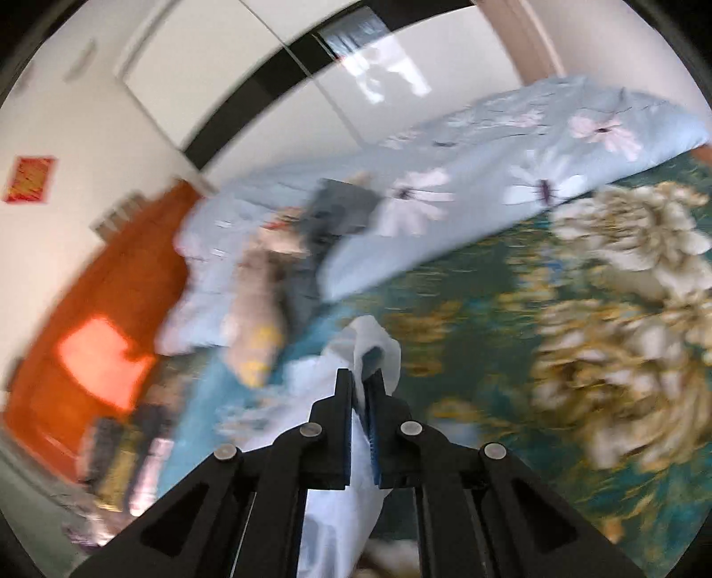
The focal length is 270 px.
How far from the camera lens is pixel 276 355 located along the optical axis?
460mm

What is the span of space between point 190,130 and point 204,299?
58.81 inches

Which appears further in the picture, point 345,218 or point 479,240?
point 345,218

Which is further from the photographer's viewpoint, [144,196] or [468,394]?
[144,196]

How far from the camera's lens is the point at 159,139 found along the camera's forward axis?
130.2 cm

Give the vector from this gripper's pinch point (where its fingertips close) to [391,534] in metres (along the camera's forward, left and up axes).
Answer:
(0.052, -0.032, -0.171)

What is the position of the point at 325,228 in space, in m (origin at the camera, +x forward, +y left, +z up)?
(0.514, 0.056, 0.150)

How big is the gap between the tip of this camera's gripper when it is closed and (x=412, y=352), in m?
0.20

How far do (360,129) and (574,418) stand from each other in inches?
62.91

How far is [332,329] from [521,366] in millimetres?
285

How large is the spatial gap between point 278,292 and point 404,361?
0.944ft

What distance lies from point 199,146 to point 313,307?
1.76 metres

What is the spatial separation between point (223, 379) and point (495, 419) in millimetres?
528

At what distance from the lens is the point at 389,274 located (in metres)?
0.43

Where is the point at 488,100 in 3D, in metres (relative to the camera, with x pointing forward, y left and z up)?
(0.617, -0.433, 0.666)

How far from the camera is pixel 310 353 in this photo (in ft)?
1.38

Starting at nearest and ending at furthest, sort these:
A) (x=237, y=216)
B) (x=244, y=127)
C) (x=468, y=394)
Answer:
1. (x=468, y=394)
2. (x=237, y=216)
3. (x=244, y=127)

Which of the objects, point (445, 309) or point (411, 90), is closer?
point (445, 309)

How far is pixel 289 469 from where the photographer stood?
0.06m

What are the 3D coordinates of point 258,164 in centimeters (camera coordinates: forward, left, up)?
(152.7, 62.9, 92.1)

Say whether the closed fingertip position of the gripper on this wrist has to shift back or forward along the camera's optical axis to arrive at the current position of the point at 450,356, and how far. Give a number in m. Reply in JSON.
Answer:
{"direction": "forward", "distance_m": 0.151}

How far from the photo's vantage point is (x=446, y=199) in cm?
39.9

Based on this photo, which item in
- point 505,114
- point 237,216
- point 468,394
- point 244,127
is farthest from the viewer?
point 244,127

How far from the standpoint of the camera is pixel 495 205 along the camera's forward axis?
35.5 cm

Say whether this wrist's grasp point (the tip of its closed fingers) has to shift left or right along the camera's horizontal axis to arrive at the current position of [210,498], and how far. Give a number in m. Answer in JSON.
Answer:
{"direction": "left", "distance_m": 0.038}

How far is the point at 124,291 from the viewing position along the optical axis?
92.2 centimetres

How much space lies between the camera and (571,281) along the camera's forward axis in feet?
0.77
